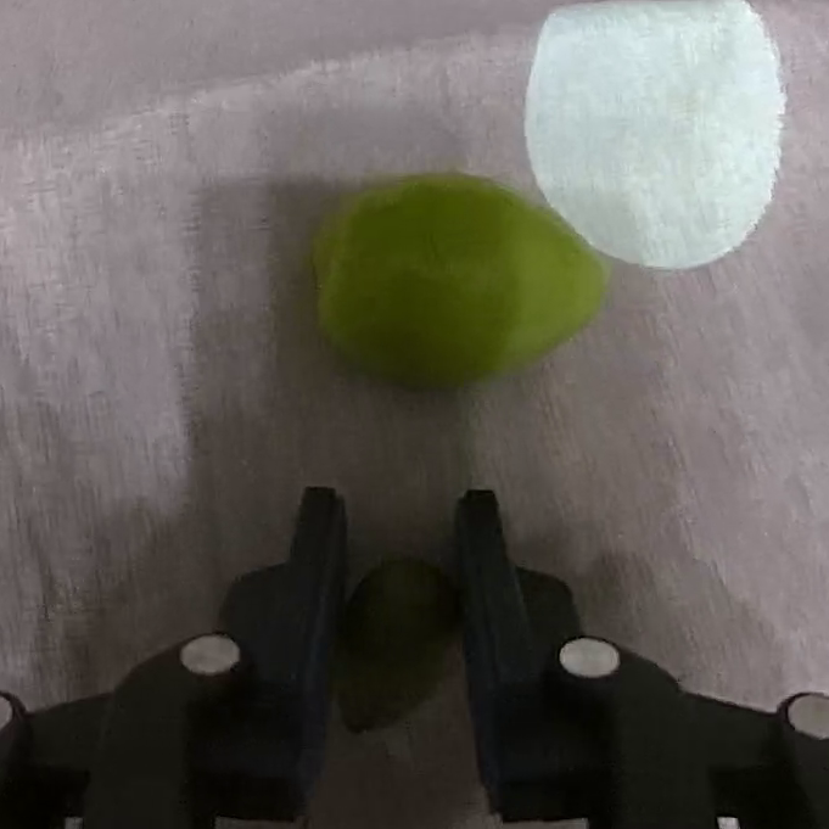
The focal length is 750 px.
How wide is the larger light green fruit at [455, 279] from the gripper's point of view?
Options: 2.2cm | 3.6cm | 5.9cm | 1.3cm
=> 3.6cm
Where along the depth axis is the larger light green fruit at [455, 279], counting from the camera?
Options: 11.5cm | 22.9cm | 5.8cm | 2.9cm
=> 11.5cm
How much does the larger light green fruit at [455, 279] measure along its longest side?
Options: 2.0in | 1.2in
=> 2.0in
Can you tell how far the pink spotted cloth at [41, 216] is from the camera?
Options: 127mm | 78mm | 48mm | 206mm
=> 127mm
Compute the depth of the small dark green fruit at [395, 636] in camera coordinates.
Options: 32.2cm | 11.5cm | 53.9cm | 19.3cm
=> 11.5cm
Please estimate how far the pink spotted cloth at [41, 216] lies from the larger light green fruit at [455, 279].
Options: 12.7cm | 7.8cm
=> 7.8cm
